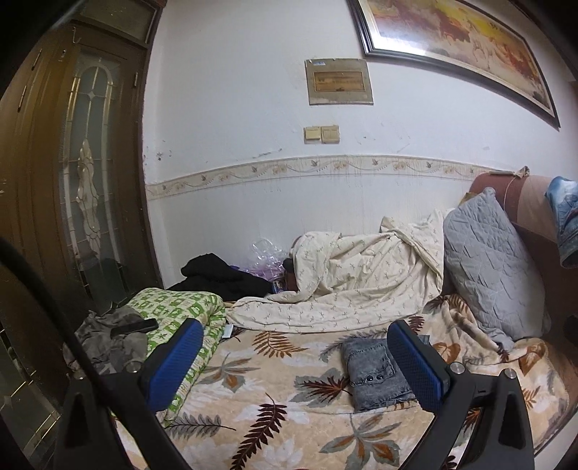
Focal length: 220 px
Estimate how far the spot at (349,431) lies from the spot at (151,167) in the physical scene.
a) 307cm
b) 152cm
b)
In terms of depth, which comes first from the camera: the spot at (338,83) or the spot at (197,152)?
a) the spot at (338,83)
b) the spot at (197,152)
a)
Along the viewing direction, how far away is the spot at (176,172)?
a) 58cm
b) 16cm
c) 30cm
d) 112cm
d)
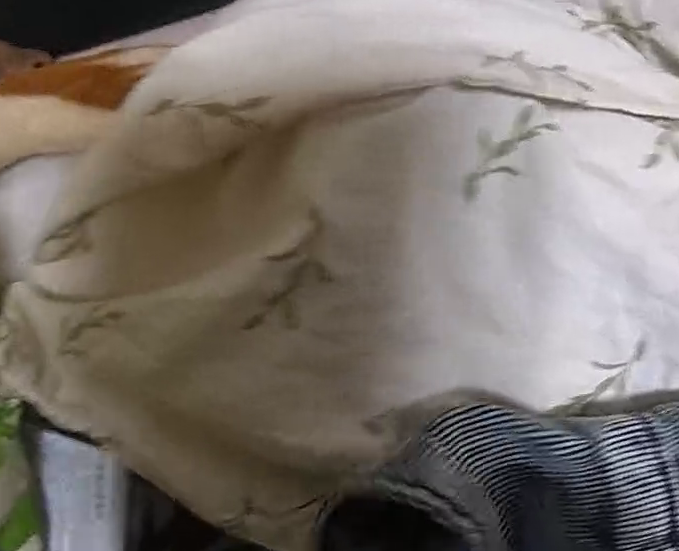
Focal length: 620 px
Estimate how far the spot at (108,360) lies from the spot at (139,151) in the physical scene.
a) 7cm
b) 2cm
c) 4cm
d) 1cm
c)
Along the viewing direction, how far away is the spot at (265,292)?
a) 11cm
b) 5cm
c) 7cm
a)
